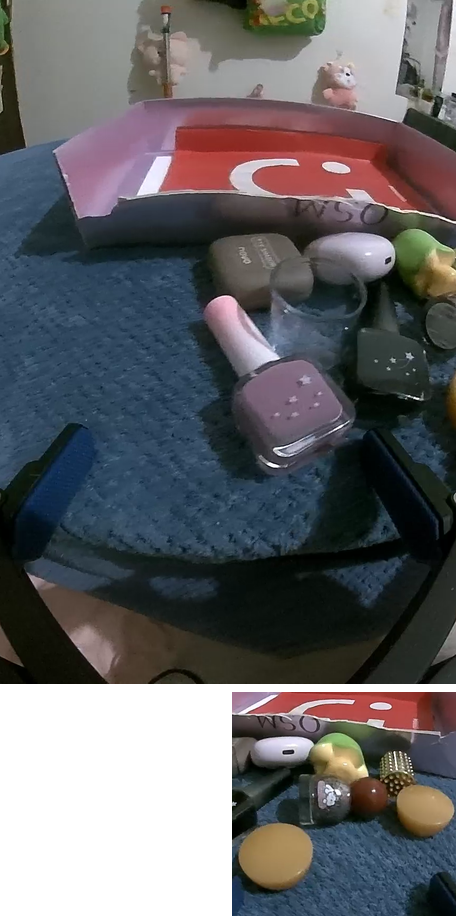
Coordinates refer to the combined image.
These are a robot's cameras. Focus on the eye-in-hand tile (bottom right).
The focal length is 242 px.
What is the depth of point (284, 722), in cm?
19.6
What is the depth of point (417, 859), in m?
0.132
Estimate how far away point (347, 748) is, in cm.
16.4
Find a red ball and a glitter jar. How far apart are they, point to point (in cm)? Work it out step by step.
Red ball: pixel (369, 796), depth ≈ 14.6 cm
Glitter jar: pixel (328, 799), depth ≈ 13.7 cm
Offset in the image plane ≈ 2.5 cm
Depth offset = 14.6 - 13.7 = 0.9 cm
Distance = √(offset in the image plane² + depth offset²) = √(2.5² + 0.9²) = 2.7 cm
